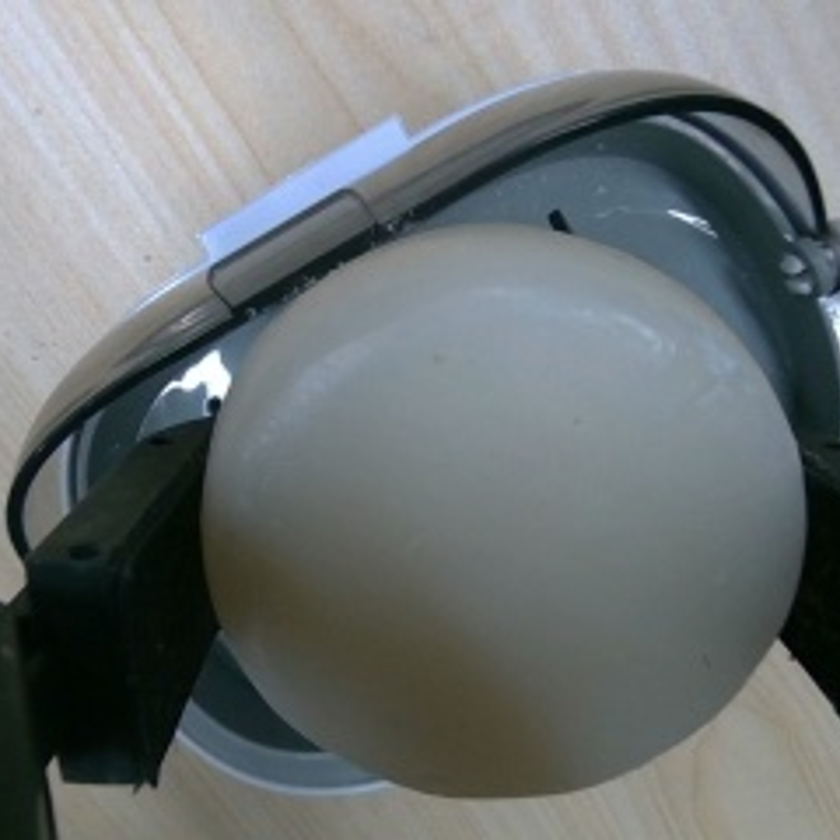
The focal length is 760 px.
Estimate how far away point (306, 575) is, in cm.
7.8
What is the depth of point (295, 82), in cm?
14.3
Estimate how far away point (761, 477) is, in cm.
7.7
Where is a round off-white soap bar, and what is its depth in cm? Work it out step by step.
Location: (505, 509)
Opposite edges: (204, 511), (803, 511)
Apparent size = 803 - 204 = 599 px
True size: about 6.3 cm
Distance = focal length * true size / apparent size = 760 * 6.3 / 599 = 8.0 cm
